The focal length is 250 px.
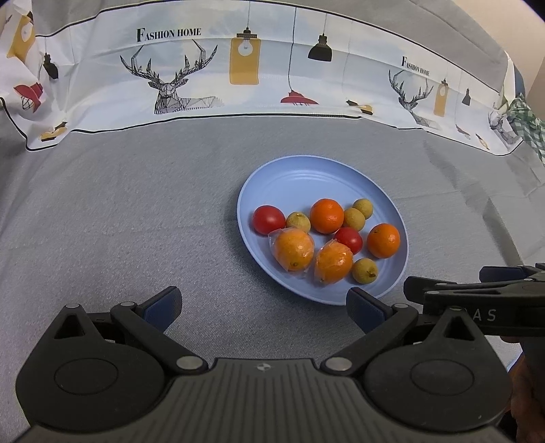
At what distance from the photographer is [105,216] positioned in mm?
244

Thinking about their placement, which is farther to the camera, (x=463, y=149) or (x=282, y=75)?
(x=463, y=149)

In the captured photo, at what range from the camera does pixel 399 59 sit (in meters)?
0.481

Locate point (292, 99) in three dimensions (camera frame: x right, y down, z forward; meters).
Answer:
(0.052, -0.258, 0.459)

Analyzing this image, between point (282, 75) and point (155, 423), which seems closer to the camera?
point (155, 423)

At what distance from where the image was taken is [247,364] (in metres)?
0.061

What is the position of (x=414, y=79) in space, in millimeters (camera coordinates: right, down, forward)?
(417, -418, 529)

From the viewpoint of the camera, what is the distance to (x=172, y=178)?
29.3 cm

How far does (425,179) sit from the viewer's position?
1.275 feet

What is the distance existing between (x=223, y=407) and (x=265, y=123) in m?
0.405

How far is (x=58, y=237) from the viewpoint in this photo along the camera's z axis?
0.702 ft

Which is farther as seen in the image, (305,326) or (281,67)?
(281,67)

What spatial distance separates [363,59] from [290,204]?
46.8cm

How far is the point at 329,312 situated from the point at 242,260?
0.098m

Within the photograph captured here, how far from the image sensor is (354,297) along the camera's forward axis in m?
0.125

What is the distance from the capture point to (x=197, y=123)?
365 mm

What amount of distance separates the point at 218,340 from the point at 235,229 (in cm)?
11.8

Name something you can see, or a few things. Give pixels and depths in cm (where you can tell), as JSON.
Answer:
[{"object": "white printed cloth", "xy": [238, 68], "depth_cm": 44.5}, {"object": "green checked cloth", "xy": [526, 123]}, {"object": "light blue plate", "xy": [300, 170], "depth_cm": 31.9}]
